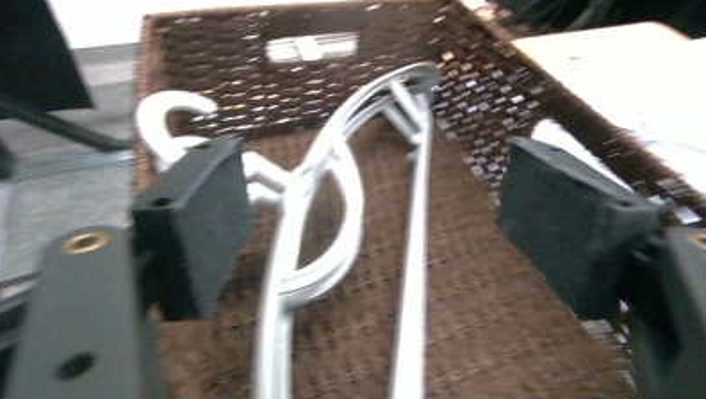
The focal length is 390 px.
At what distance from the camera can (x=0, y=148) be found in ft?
3.554

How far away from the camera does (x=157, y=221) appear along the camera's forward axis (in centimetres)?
7.4

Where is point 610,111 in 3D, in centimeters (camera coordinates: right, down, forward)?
(30.4, -10.4, 45.3)

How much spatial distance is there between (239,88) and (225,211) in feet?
0.868

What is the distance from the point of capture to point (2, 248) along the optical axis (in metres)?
0.965

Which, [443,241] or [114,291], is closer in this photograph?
[114,291]

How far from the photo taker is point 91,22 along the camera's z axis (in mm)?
1330

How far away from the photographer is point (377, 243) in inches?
11.69

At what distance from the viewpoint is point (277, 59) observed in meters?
0.327

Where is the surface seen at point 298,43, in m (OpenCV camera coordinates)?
(-0.048, -0.138, 0.340)

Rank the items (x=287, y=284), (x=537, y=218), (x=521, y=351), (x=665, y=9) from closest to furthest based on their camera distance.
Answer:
(x=537, y=218)
(x=287, y=284)
(x=521, y=351)
(x=665, y=9)

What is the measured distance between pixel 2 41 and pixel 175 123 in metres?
0.981

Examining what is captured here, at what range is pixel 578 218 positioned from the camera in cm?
8.1

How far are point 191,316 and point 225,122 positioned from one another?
11.47 inches

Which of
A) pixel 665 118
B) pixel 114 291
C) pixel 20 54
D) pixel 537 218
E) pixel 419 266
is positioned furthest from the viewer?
pixel 20 54

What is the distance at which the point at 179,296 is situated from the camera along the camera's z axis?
0.265 feet

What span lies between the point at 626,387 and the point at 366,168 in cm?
24.1

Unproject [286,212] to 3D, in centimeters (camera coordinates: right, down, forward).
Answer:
(-4.2, 0.8, 24.6)

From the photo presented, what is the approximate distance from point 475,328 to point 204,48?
286mm

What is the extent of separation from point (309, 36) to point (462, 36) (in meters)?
0.135

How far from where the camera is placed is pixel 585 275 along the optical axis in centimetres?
8.0

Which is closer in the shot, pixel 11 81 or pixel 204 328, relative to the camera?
pixel 204 328

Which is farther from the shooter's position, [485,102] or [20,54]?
[20,54]
